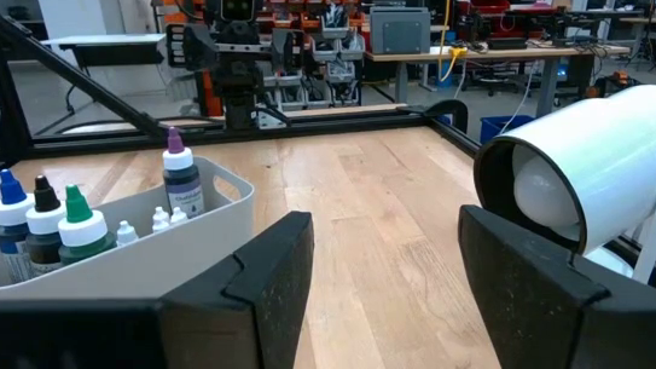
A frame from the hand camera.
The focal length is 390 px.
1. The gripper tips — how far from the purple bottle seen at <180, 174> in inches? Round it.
around 12 inches
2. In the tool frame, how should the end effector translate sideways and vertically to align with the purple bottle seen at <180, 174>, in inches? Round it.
left 7 inches / down 4 inches
